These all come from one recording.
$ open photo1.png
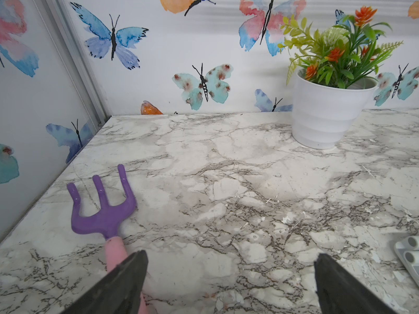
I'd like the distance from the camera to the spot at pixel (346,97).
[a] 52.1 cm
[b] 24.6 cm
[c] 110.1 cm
b
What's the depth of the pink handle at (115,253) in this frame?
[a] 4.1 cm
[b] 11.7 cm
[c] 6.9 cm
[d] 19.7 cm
d
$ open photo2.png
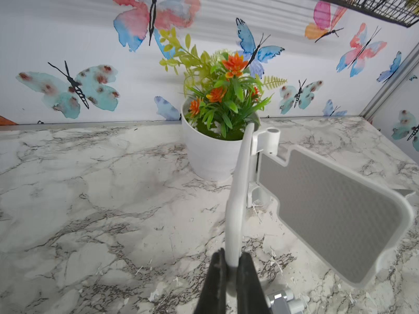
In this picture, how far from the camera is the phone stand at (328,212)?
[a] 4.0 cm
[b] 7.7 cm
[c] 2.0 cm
b
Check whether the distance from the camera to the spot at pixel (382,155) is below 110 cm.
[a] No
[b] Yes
b
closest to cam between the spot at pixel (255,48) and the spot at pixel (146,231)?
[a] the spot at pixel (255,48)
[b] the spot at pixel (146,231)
b
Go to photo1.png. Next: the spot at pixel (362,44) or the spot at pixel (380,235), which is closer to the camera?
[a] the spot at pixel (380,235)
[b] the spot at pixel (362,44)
a
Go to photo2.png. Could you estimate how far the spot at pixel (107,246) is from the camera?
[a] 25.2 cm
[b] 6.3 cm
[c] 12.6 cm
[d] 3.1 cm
a
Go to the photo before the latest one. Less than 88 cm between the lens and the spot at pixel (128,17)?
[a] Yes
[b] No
a
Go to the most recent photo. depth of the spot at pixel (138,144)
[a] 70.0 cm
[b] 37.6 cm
b
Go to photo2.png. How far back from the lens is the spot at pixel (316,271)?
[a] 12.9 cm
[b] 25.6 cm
b
